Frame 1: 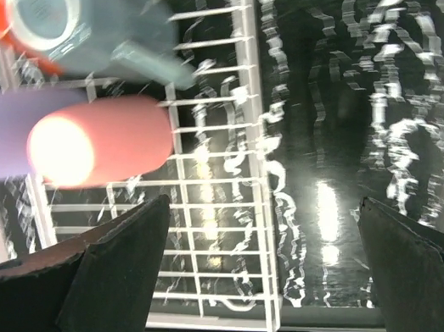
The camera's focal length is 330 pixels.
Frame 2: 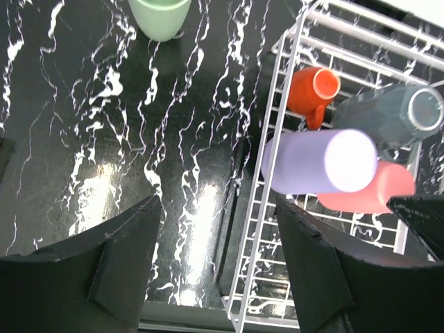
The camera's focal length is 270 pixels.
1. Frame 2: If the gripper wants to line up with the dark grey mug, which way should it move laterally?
Right.
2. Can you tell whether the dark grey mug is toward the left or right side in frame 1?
Left.
